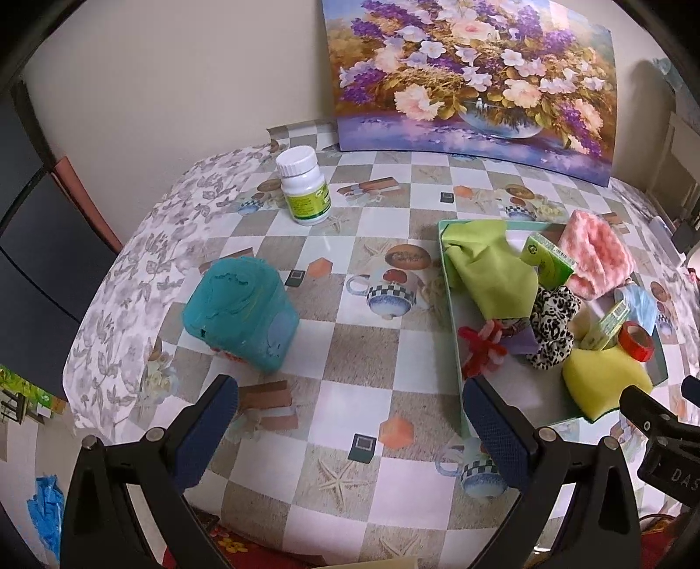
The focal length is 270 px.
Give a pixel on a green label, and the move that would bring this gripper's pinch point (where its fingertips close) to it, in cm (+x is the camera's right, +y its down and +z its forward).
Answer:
[304,186], offset (-5.4, -17.4, 17.4)

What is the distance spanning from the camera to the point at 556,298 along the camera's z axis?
0.646 feet

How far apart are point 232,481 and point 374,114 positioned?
0.57 m

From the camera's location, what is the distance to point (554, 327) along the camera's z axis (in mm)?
185

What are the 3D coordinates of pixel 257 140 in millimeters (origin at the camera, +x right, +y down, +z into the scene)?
(-236, -414, 575)

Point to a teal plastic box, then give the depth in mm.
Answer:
[243, 311], 194 mm

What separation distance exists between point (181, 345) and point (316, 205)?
25.0 cm

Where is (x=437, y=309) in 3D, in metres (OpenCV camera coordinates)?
(0.090, 0.009, 0.263)

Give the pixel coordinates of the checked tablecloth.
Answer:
(363, 359)

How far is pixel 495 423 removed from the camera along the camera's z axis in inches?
2.99

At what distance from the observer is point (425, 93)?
352mm

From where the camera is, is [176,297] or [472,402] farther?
[176,297]

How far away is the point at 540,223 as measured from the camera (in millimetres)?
263

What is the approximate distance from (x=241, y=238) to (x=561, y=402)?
453mm

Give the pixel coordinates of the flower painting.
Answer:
[473,83]

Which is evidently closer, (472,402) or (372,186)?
(472,402)

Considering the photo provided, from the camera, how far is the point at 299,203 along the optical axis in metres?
0.32

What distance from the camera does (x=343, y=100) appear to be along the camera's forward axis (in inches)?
15.51

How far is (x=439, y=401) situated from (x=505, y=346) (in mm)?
76

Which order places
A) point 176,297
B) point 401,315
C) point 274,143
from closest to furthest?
point 401,315, point 176,297, point 274,143

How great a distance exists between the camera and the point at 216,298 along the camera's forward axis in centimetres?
20.1
